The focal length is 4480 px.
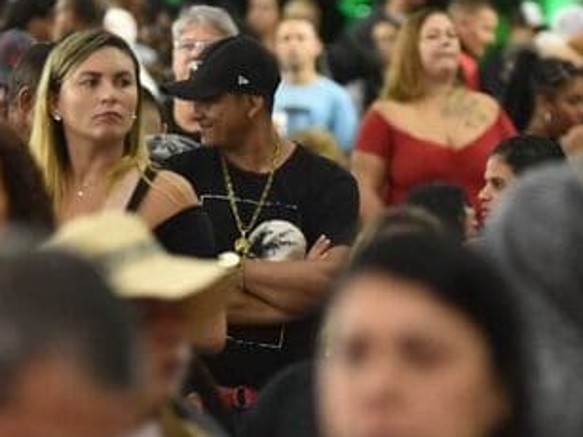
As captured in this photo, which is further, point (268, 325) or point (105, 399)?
point (268, 325)

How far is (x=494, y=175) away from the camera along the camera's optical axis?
506 inches

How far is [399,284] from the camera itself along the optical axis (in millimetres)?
5403

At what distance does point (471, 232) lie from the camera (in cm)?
1130

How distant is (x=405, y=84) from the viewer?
661 inches

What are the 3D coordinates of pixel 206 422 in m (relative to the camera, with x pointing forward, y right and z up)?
(7.66, -0.15, -0.35)

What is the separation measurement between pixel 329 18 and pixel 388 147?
108 ft

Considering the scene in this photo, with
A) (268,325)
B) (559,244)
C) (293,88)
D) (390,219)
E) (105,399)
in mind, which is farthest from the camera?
(293,88)

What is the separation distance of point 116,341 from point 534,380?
1.29 m

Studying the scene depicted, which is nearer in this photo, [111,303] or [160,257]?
[111,303]

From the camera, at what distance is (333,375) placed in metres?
5.36

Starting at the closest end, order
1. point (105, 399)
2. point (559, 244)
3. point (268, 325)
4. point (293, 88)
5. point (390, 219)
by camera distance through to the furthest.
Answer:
point (105, 399)
point (559, 244)
point (390, 219)
point (268, 325)
point (293, 88)

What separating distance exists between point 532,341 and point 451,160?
9.80 meters

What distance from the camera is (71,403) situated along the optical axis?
4674 millimetres

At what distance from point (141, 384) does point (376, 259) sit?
628mm

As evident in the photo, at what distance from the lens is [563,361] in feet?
21.0

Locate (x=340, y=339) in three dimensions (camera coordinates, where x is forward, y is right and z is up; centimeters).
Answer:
(540, 6, -15)

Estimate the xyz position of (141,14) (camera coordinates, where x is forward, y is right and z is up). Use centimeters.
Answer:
(2896, -97, 132)

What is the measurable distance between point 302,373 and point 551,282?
7.13 ft

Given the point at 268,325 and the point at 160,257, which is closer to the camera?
the point at 160,257

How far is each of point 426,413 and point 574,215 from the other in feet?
4.08

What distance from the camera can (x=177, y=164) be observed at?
12.9m

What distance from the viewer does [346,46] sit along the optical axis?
27947mm
